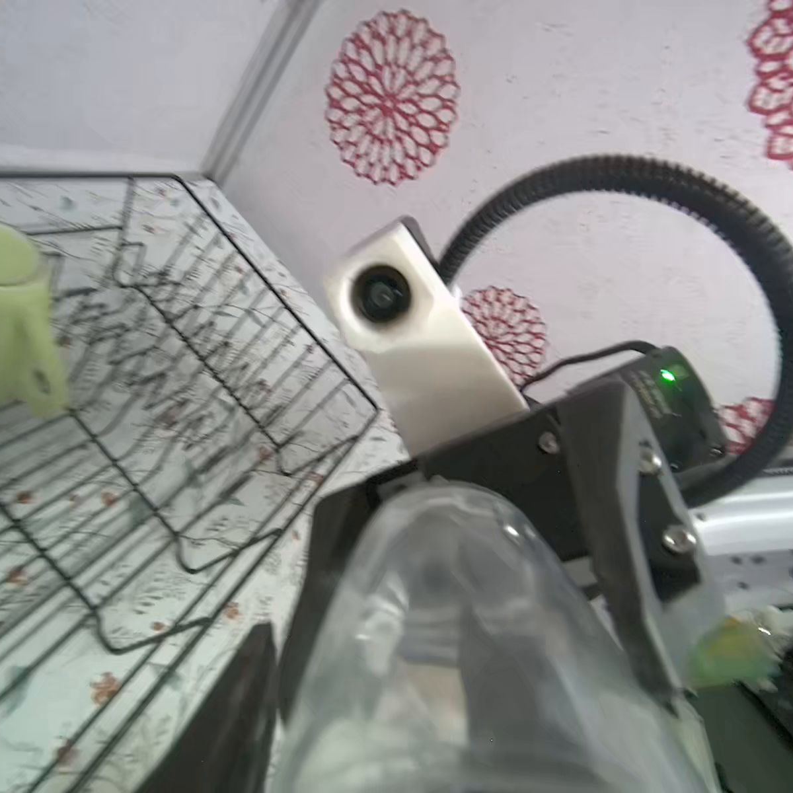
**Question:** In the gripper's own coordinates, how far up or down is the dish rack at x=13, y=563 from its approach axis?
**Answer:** 14.0 centimetres down

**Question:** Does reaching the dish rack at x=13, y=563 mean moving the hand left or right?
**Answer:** Left

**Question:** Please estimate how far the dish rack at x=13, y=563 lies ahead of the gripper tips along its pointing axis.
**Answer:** 15.3 centimetres

